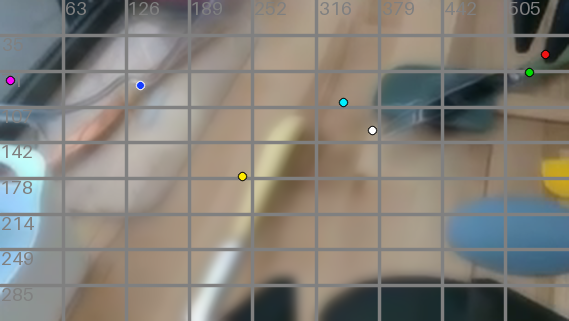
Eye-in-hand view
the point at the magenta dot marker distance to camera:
20.9 inches
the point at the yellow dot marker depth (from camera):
16.4 inches
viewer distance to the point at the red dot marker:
16.1 inches
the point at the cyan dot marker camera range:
17.9 inches
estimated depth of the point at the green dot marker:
17.4 inches
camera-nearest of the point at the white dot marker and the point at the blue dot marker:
the point at the white dot marker
